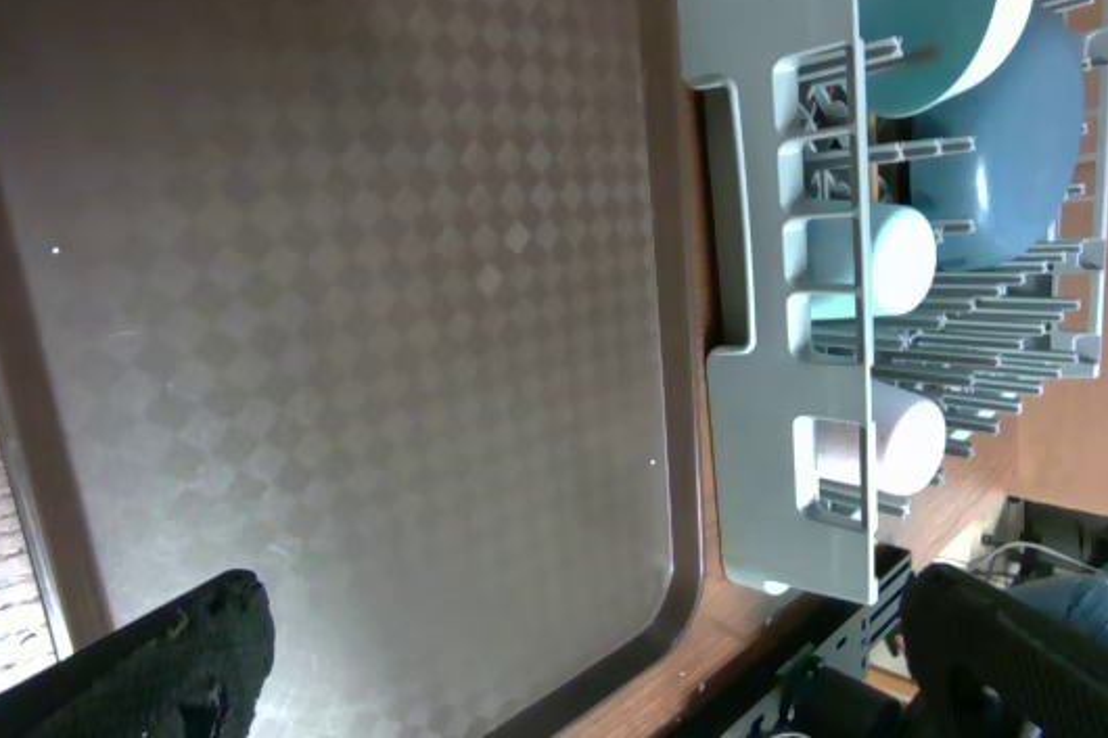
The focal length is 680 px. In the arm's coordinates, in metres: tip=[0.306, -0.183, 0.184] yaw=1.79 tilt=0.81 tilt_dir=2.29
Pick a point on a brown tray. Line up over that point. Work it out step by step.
Brown tray: at (329, 266)
Spot straight below the gripper: (209, 416)
Error right in the image ≈ 0.044 m
Error up in the image ≈ 0.053 m
Image right, in the arm's axes = (cos(yaw), sin(yaw)) = (cos(1.79), sin(1.79)) = (-0.217, 0.976)
Image up, in the arm's axes = (-sin(yaw), cos(yaw)) = (-0.976, -0.217)
Move = error right × image right + error up × image up = 0.044 × (-0.217, 0.976) + 0.053 × (-0.976, -0.217) = (-0.061, 0.031) m
Goal = tip + move = (0.306, -0.183) + (-0.061, 0.031) = (0.245, -0.152) m
Distance to move = √((-0.061)² + 0.031²) = 0.068 m
Lined up before the move (within 0.02 m)? 0.068 ≥ 0.02, so no
